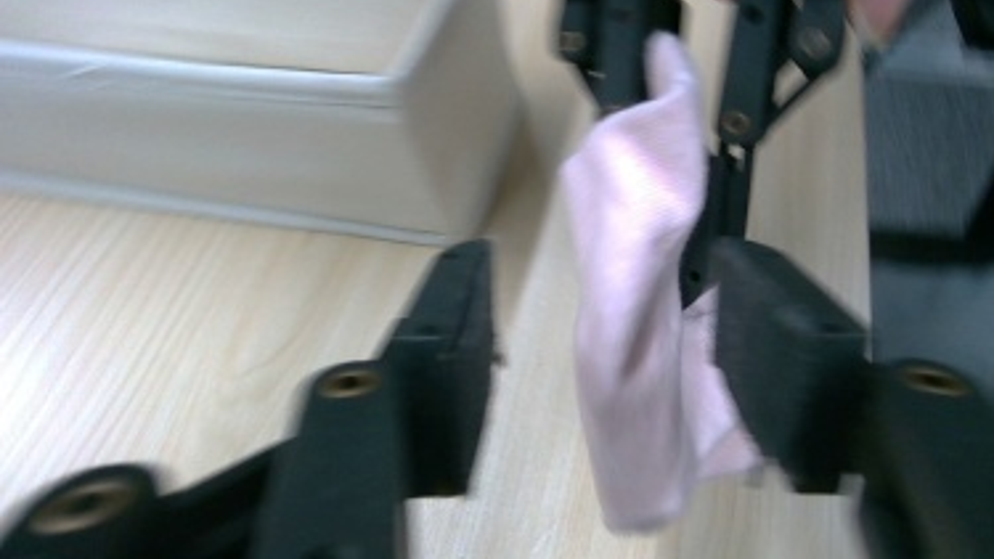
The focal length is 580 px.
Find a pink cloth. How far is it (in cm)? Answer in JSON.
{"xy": [666, 435], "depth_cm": 12.8}
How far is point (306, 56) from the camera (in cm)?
32.3
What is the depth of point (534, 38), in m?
0.337
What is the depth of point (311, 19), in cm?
30.1
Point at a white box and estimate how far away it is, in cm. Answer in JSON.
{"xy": [255, 72], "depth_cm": 19.5}
